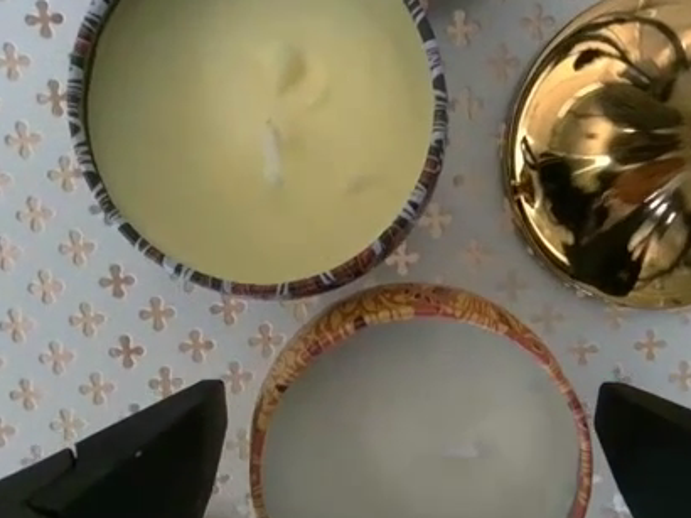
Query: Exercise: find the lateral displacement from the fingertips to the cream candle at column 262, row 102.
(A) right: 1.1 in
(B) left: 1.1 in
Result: B
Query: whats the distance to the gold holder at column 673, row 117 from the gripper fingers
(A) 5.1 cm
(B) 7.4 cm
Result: B
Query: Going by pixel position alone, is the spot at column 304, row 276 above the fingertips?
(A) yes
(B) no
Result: A
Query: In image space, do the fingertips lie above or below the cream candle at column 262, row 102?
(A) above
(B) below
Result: B
